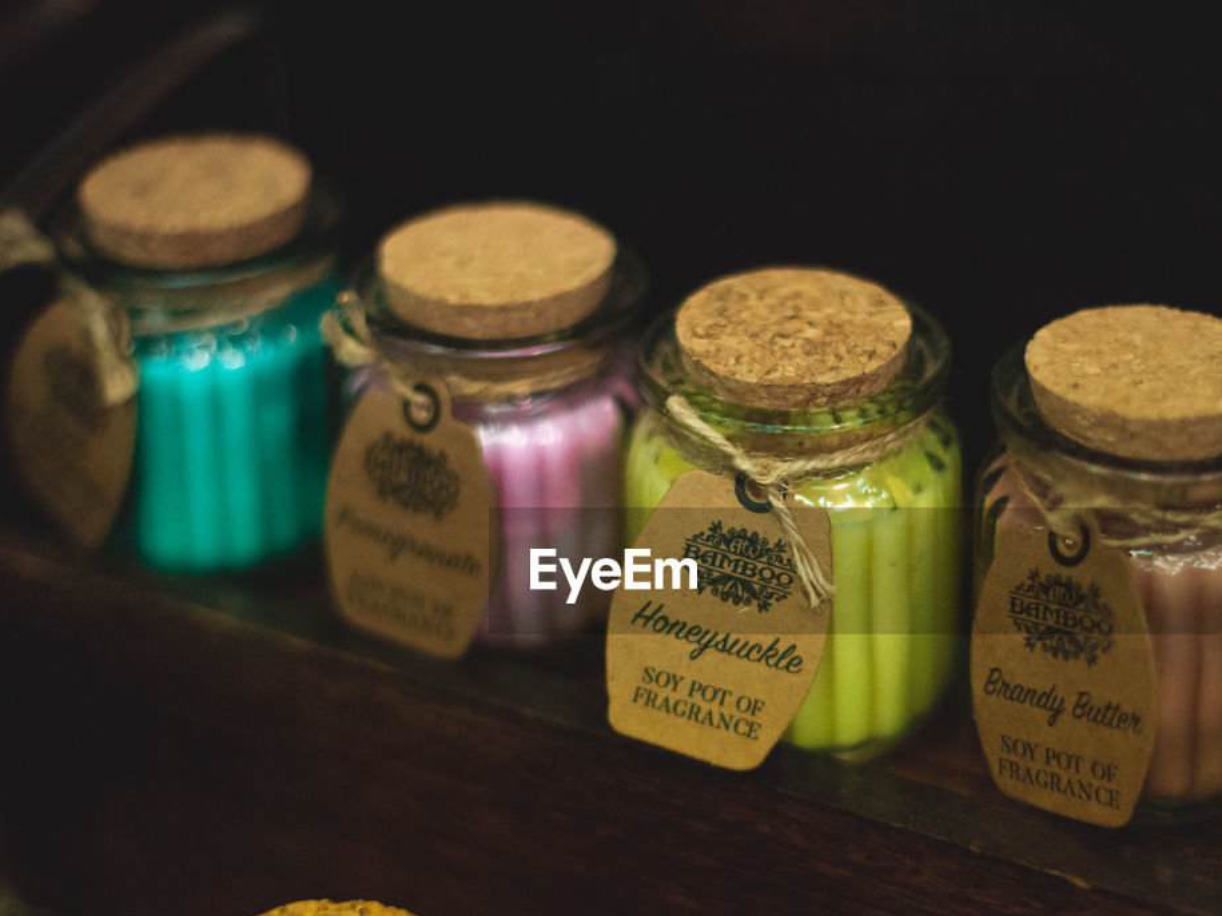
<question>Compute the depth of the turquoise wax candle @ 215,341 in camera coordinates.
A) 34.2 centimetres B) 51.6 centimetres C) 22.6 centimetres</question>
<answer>B)</answer>
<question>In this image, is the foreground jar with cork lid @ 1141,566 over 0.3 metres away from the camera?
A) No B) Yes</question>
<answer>B)</answer>
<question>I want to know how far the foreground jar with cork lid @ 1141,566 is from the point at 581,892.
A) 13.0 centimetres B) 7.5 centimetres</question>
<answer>A)</answer>
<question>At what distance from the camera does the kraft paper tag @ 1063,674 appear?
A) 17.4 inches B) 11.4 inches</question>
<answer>A)</answer>
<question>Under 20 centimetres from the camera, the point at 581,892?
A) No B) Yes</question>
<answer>A)</answer>
